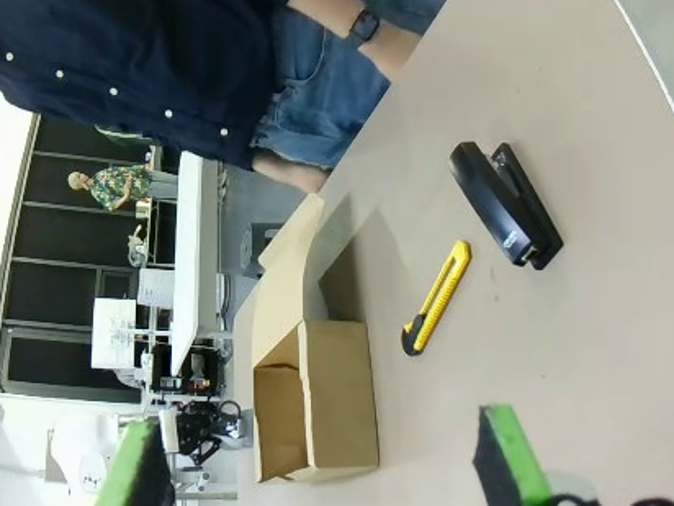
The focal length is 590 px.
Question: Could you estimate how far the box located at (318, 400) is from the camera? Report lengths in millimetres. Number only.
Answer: 674

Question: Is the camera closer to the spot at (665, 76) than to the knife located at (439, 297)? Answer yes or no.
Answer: Yes.

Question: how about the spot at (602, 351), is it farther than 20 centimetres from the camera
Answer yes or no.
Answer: Yes.

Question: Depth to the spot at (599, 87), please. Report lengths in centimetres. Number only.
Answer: 40.2

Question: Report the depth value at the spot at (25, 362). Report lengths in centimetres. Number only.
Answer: 576.1

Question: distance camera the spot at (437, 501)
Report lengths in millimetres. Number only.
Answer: 545

